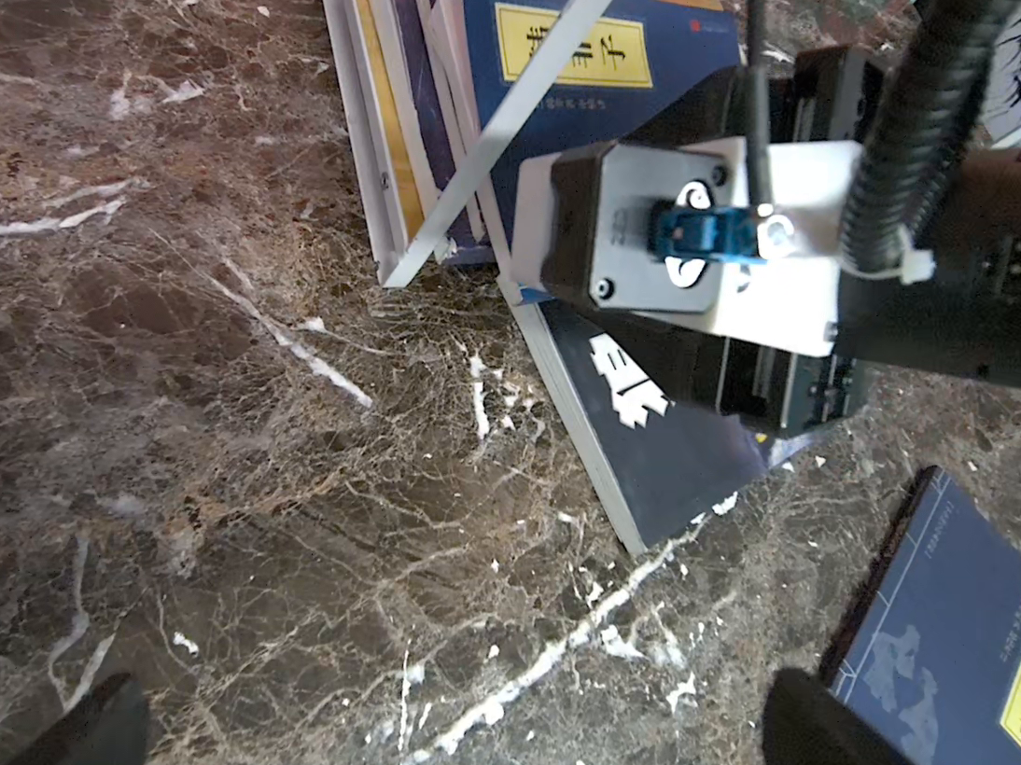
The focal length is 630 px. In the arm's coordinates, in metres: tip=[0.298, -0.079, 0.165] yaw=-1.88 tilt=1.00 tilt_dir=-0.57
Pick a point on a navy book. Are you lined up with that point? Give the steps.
Navy book: pixel (975, 660)
Going straight down, the gripper lands at: (281, 706)
Offset right in the picture ≈ 0.368 m
Offset up in the picture ≈ 0.016 m
Picture right, in the arm's axes = (cos(yaw), sin(yaw)) = (cos(-1.88), sin(-1.88)) = (-0.304, -0.953)
Picture up, in the arm's axes = (-sin(yaw), cos(yaw)) = (0.953, -0.304)
Move = offset right × picture right + offset up × picture up = 0.368 × (-0.304, -0.953) + 0.016 × (0.953, -0.304) = (-0.097, -0.356) m
Goal = tip + move = (0.298, -0.079) + (-0.097, -0.356) = (0.201, -0.435) m
Length of the move = √((-0.097)² + (-0.356)²) = 0.369 m
Lined up (within 0.02 m)? 0.369 ≥ 0.02, so no
